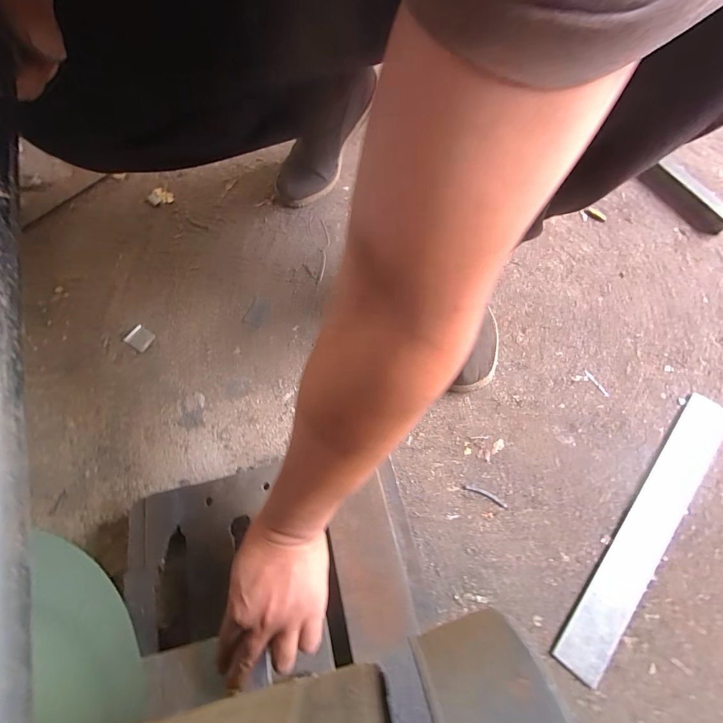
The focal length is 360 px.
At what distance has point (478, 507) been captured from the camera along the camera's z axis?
46.4cm

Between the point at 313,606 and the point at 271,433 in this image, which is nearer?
the point at 313,606

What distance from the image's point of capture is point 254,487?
42.3 centimetres

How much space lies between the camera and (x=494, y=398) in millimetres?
515

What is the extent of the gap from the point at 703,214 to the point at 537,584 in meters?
0.67

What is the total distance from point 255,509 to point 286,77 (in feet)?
1.69

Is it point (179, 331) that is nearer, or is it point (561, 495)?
point (561, 495)

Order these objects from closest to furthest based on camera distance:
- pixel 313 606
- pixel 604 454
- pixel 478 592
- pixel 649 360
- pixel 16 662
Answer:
pixel 16 662
pixel 313 606
pixel 478 592
pixel 604 454
pixel 649 360

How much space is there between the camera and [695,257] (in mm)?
603

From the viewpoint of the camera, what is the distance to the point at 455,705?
141 millimetres

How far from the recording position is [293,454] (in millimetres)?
286

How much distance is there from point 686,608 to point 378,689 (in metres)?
0.48

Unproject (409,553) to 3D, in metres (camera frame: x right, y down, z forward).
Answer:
(0.052, 0.208, 0.391)

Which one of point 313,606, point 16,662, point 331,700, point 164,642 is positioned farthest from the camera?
point 164,642

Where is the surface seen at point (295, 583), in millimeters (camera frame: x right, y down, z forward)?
(-58, 198, 319)

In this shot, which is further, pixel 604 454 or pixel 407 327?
pixel 604 454

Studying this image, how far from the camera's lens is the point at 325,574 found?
0.34 m

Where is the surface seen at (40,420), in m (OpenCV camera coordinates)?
(-0.470, 0.087, 0.526)

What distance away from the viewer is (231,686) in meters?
0.33

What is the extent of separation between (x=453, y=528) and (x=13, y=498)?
17.21 inches

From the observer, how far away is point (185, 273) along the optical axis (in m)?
0.61

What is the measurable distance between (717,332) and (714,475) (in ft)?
0.73

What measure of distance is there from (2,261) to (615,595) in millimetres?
615
